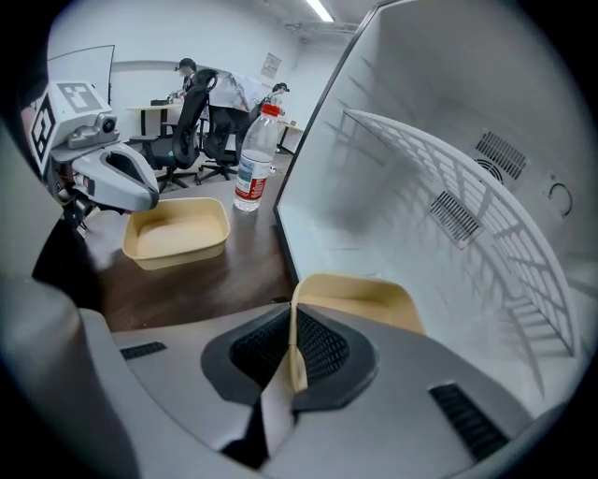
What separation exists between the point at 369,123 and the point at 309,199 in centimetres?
17.7

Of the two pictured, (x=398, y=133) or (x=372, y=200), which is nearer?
(x=398, y=133)

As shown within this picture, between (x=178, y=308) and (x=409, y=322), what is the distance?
0.310 m

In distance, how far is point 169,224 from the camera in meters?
0.212

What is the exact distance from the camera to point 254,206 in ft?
1.068

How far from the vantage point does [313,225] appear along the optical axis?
0.292m

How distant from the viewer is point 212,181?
4.783 ft

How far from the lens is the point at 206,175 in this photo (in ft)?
4.668

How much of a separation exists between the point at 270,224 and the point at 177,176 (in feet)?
5.277

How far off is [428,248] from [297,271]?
24.4 cm

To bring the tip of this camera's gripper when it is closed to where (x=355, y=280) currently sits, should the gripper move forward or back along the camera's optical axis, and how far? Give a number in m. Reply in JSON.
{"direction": "forward", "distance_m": 0.038}

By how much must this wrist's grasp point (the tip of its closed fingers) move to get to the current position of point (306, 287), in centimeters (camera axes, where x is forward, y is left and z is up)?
(3.1, -1.7, 0.0)

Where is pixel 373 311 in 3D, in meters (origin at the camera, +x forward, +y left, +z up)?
(0.153, -0.096, -0.095)

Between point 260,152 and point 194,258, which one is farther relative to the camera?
point 260,152

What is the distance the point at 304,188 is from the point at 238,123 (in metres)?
1.309

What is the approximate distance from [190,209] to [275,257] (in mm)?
192

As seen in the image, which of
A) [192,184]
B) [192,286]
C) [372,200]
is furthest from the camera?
[192,184]

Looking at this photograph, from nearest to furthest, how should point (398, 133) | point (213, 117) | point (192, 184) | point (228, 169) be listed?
point (398, 133) < point (213, 117) < point (192, 184) < point (228, 169)

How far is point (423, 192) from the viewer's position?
0.701 feet

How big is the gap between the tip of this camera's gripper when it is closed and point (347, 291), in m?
0.078

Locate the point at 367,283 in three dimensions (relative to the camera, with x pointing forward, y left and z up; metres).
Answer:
(0.146, -0.081, -0.054)

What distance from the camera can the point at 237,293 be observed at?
199mm

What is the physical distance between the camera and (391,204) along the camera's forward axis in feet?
0.905

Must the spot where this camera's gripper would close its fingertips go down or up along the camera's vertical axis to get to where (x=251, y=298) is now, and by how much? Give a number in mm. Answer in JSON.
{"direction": "down", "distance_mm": 45}

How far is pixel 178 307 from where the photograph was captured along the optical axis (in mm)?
148

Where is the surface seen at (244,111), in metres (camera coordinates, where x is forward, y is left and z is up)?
(0.934, 0.447, 1.055)

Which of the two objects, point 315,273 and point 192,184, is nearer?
point 315,273
